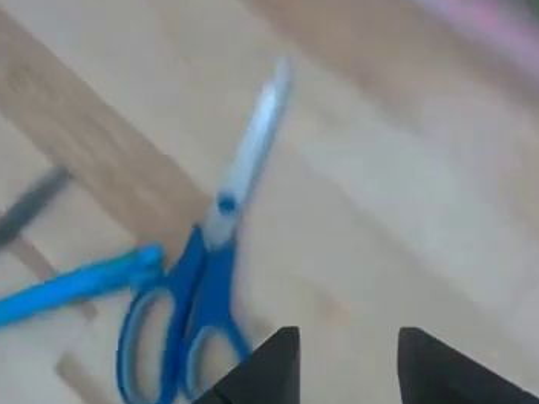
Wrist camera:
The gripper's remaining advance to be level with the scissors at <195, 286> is 14.1 centimetres.
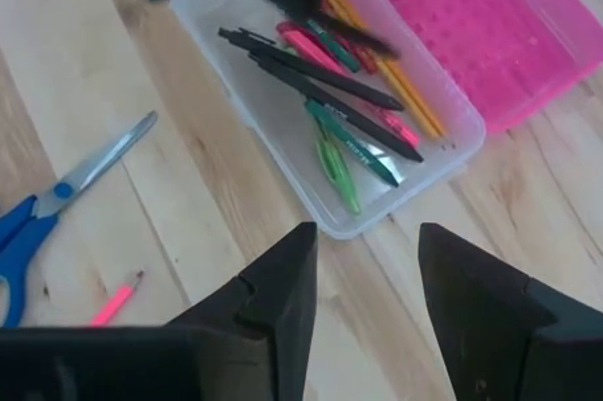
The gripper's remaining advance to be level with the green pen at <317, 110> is 20.3 centimetres.
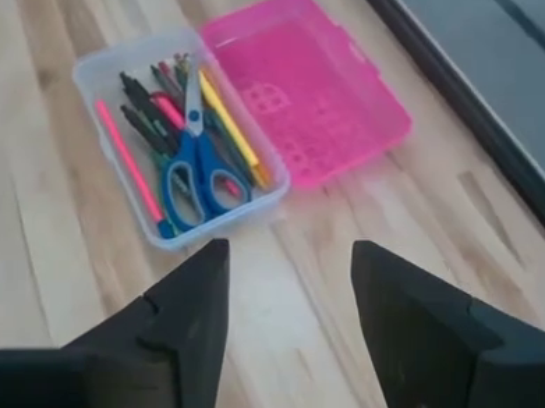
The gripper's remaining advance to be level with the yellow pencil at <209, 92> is 35.8 centimetres.
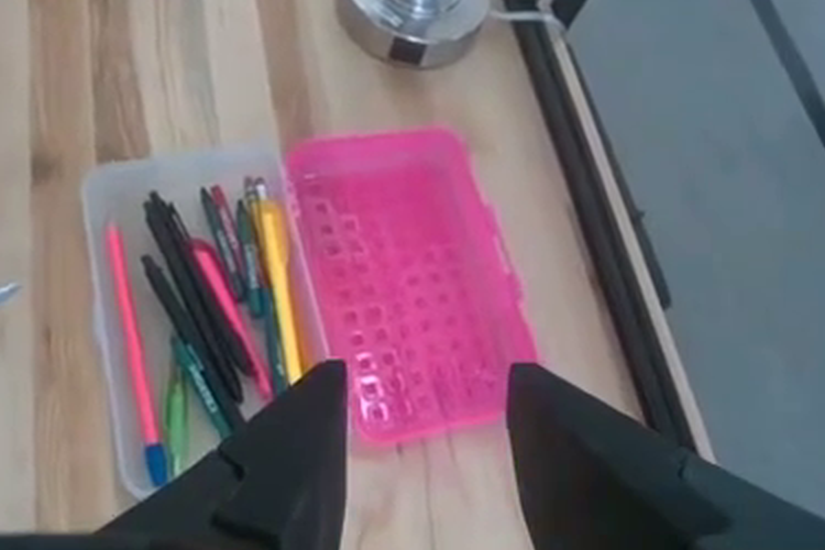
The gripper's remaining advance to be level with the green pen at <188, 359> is 29.8 centimetres.
